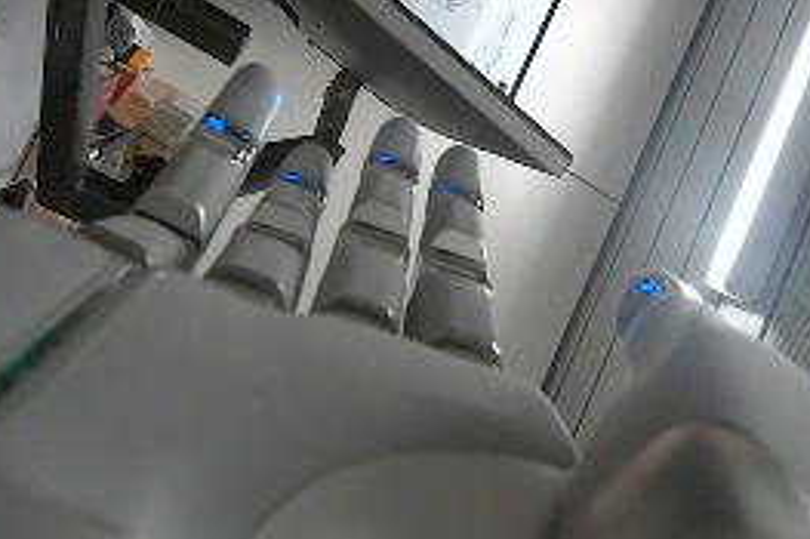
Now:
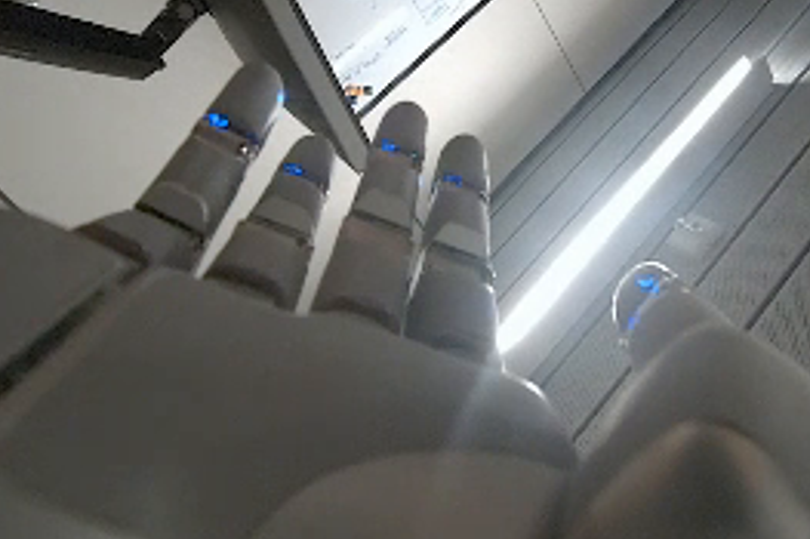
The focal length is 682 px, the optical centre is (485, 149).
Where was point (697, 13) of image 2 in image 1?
out of view
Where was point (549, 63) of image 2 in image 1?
out of view
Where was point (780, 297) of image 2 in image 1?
out of view
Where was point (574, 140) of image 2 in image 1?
[716, 43]
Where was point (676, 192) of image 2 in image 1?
out of view
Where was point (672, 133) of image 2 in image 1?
out of view
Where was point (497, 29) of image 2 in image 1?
out of view
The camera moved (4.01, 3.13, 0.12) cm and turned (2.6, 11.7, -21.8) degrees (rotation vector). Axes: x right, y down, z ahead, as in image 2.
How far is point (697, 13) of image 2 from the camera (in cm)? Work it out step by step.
In image 1: out of view, so can't triangulate
Depth: about 280.1 cm
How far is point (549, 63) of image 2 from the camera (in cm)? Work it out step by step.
In image 1: out of view, so can't triangulate
Depth: about 268.8 cm
